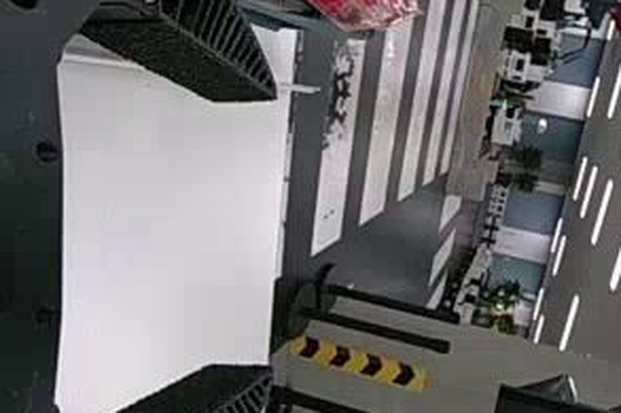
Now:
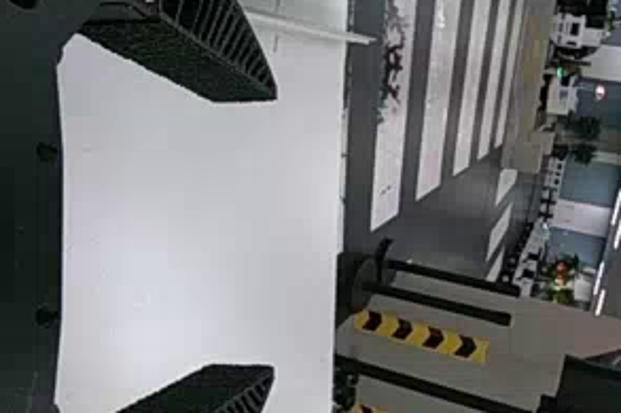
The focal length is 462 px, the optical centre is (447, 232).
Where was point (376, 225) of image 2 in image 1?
[317, 250]
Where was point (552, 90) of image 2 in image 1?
[497, 120]
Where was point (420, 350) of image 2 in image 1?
[358, 378]
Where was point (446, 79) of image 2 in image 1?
[393, 107]
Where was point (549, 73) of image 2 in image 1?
[495, 104]
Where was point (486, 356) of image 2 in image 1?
[424, 384]
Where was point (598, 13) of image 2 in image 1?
[542, 51]
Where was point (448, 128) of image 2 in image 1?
[394, 154]
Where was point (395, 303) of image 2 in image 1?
[333, 330]
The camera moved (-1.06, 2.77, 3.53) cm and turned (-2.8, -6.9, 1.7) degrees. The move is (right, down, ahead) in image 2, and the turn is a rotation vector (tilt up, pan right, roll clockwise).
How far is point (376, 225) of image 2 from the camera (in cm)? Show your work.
In image 1: (317, 250)
Lens distortion: small
Corrected for the turn = (317, 250) rotated by (2.8, 6.9, -1.7) degrees = (376, 230)
Disparity in y = 230 - 225 = 5 px, too small to triangulate
Depth ≈ 274.4 cm
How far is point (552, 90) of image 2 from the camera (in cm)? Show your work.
In image 1: (497, 120)
Lens distortion: small
Corrected for the turn = (497, 120) rotated by (2.8, 6.9, -1.7) degrees = (552, 91)
Disparity in y = 91 - 90 = 1 px, too small to triangulate
Depth ≈ 863.8 cm
